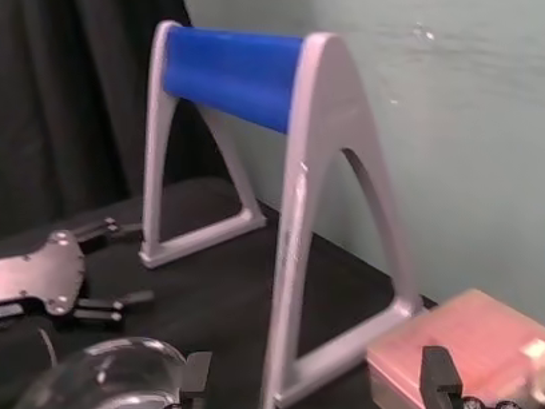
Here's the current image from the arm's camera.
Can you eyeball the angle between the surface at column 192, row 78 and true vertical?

~16 deg.

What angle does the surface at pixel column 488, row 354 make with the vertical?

~89 deg.

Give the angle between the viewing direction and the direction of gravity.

~65 deg.

